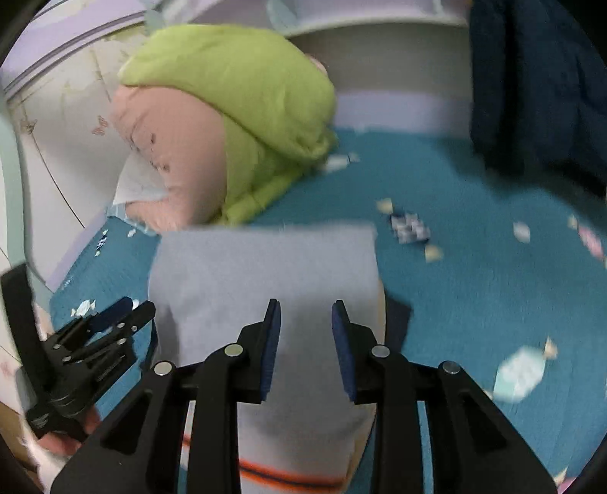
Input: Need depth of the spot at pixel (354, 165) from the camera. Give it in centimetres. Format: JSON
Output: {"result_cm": 61.3}
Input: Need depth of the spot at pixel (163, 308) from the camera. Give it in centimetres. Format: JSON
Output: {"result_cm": 21.9}
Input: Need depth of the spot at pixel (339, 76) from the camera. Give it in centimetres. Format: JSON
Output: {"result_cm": 60.6}
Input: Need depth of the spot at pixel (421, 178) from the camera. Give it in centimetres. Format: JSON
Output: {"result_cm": 51.0}
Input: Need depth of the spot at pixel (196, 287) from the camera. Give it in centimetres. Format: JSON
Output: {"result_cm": 22.3}
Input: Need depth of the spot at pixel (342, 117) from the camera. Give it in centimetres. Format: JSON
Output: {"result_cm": 72.7}
